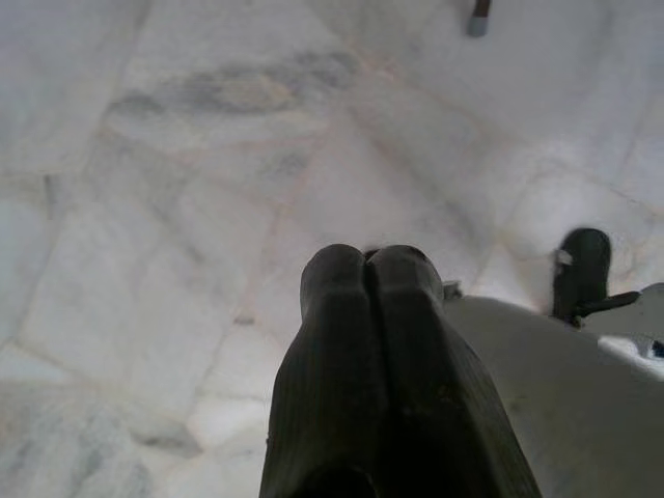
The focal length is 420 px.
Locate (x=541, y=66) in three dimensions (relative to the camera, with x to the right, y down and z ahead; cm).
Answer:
(28.4, -25.2, 57.5)

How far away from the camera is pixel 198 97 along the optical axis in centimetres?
61.6

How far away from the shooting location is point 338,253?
0.302 feet

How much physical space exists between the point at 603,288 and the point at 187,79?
0.67m

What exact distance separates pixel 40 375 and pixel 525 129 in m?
0.83

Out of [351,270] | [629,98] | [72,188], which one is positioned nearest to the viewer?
[351,270]

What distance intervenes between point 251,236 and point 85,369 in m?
0.35

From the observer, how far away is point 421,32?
0.58 meters

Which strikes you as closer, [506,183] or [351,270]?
[351,270]

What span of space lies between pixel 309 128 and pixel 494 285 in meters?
0.35

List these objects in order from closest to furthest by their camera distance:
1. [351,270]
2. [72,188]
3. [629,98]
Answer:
[351,270]
[629,98]
[72,188]

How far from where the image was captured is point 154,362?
25.79 inches

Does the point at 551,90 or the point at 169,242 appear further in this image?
the point at 169,242

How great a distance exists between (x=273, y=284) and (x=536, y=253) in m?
0.39

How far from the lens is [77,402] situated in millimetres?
668

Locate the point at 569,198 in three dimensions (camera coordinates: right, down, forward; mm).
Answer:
(329, -71, 587)

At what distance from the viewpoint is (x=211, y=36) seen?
609 mm

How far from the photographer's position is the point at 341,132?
601mm

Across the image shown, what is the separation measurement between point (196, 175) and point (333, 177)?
0.21 metres

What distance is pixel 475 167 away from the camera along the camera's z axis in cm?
59.2

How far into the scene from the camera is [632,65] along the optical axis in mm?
569

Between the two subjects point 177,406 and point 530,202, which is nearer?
point 530,202

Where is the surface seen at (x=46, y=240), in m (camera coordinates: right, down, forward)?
(-0.457, -0.014, 0.655)
